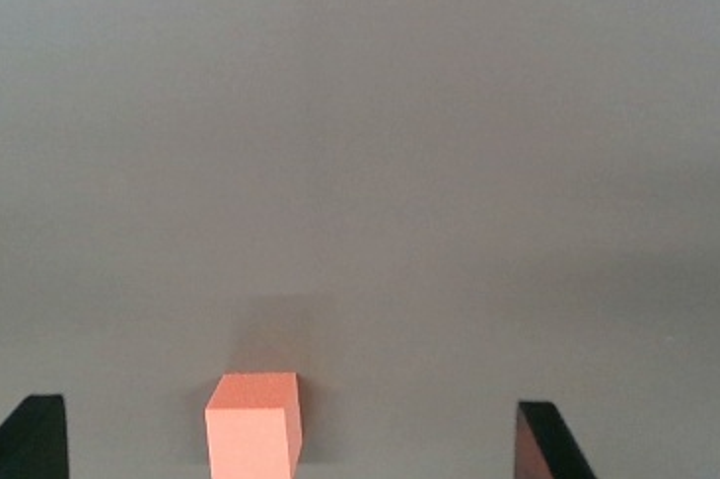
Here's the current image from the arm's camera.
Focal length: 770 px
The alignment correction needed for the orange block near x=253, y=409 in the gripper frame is 56 mm left and 187 mm down.
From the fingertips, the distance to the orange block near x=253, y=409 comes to 428 mm.
